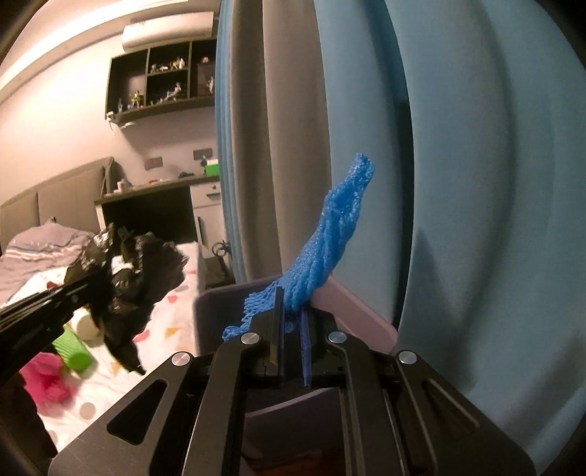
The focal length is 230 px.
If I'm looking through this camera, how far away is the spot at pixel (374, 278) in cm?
27.9 centimetres
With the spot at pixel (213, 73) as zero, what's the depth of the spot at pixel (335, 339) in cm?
-131.0 centimetres
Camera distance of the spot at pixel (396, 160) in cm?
21.0 centimetres
